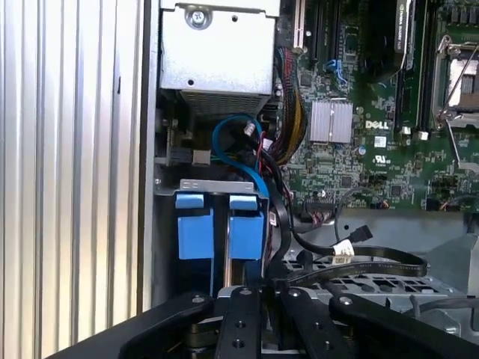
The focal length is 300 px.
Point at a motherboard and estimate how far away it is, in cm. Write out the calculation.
Location: (397, 151)
Opposite edges: (380, 19), (380, 194)
Apparent span = 194 - 19 = 175 px
Physical span ≈ 17.5 cm
Depth = focal length × physical span / apparent span = 300 × 17.5 / 175 = 30.0 cm
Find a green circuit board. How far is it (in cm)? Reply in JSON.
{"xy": [409, 170], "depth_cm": 32.7}
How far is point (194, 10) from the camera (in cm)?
16.2
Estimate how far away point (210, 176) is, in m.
0.24
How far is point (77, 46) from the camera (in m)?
0.31
